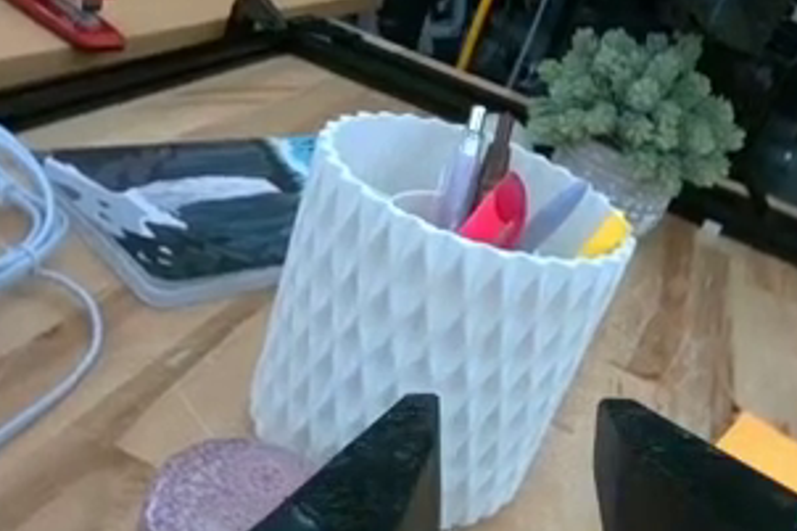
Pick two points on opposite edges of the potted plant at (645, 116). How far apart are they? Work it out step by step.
True size ~ 14.0 cm
Edges: (571, 42), (713, 184)
Size in the image = sqrt((713 - 571)**2 + (184 - 42)**2) = 201 px
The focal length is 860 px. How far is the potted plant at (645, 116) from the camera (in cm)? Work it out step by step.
Depth = focal length * true size / size in the image = 860 * 14.0 / 201 = 59.9 cm
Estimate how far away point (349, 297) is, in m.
0.271
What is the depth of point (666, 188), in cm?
58.0
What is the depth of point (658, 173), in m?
0.573
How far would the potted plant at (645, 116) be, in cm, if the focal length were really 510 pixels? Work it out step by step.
Depth = focal length * true size / size in the image = 510 * 14.0 / 201 = 35.5 cm
